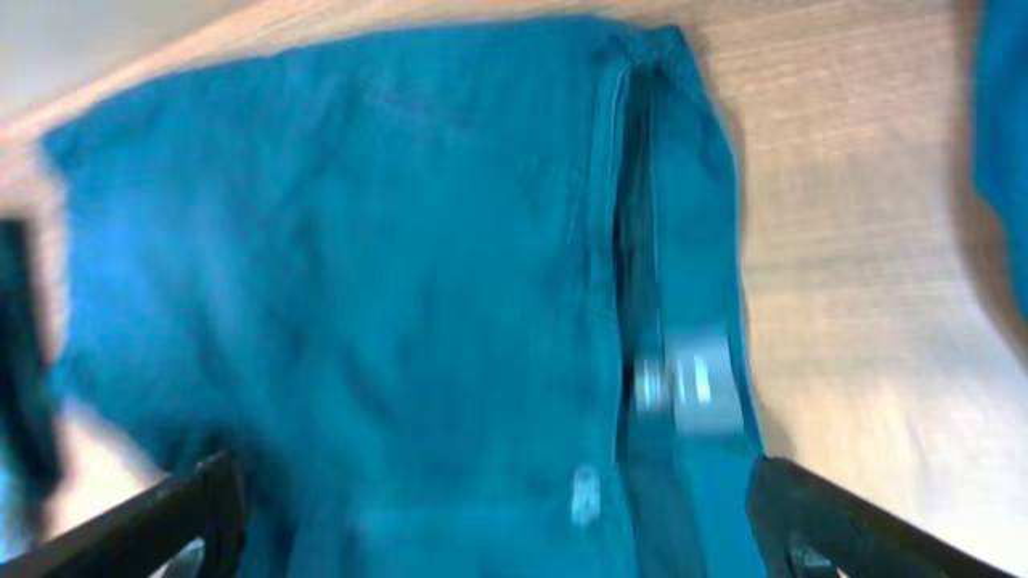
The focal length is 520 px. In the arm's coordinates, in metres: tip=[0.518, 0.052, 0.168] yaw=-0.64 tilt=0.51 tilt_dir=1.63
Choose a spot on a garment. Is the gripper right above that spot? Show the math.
Garment: pixel (405, 219)
Spot straight below the gripper: (630, 340)
Gap right in the image ≈ -0.133 m
Gap up in the image ≈ 0.065 m
Image right, in the arm's axes = (cos(yaw), sin(yaw)) = (cos(-0.64), sin(-0.64)) = (0.802, -0.597)
Image up, in the arm's axes = (-sin(yaw), cos(yaw)) = (0.597, 0.802)
Move = gap right × image right + gap up × image up = -0.133 × (0.802, -0.597) + 0.065 × (0.597, 0.802) = (-0.068, 0.132) m
Target = tip + move = (0.518, 0.052) + (-0.068, 0.132) = (0.450, 0.184) m
Length of the move = √((-0.068)² + 0.132²) = 0.148 m
Lined up (within 0.02 m)? 0.148 ≥ 0.02, so no
